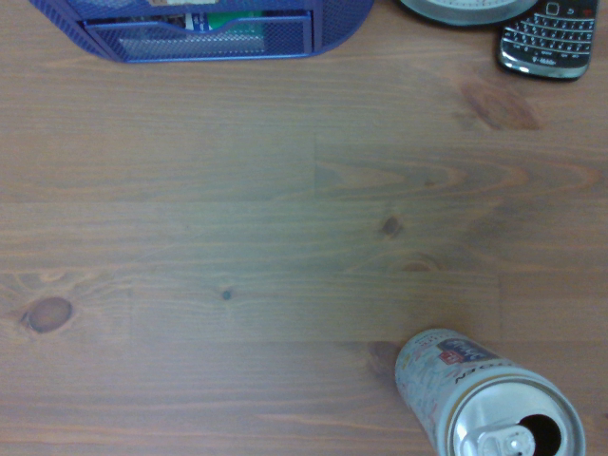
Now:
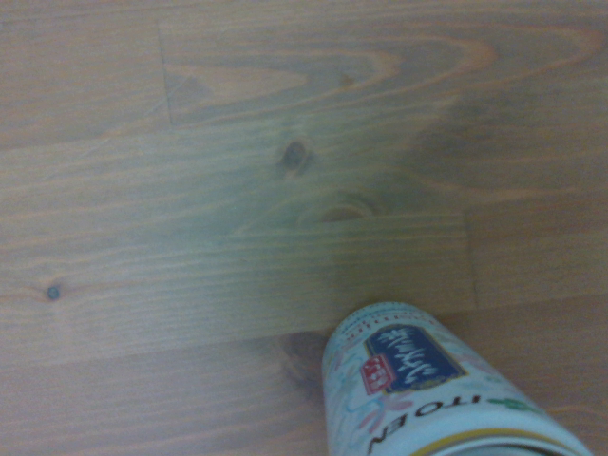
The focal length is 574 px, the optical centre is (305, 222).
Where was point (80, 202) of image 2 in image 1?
[252, 239]
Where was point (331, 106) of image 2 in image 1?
[417, 197]
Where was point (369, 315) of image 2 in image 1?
[434, 334]
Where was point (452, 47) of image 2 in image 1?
[500, 169]
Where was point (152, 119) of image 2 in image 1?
[303, 192]
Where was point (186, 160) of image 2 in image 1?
[321, 220]
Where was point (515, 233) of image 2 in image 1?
[531, 294]
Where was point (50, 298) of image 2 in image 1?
[224, 298]
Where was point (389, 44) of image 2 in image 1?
[460, 162]
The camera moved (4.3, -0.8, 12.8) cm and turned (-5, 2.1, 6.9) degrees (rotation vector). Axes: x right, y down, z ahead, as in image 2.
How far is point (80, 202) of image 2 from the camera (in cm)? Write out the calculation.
In image 1: (252, 239)
Lens distortion: small
Without the rotation = (252, 239) rotated by (5, -2.1, -6.9) degrees = (230, 197)
Disparity in x = 230 - 80 = 150 px
Pixels from centre = 230 - 305 = -75 px
Depth = (focal length * move right - pixels from centre * move ahead) / disparity = (574 * 4.3 - (-75) * 12.8) / 150 = (2468.2 - (-960)) / 150 = 3428.2 / 150 = 22.9 cm
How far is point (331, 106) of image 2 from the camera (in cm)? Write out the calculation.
In image 1: (417, 197)
Lens distortion: small
Without the rotation = (417, 197) rotated by (5, -2.1, -6.9) degrees = (389, 135)
Disparity in x = 389 - 331 = 58 px
Pixels from centre = 389 - 305 = 84 px
Depth = (focal length * move right - pixels from centre * move ahead) / disparity = (574 * 4.3 - 84 * 12.8) / 58 = (2468.2 - 1075.2) / 58 = 1393 / 58 = 24.0 cm
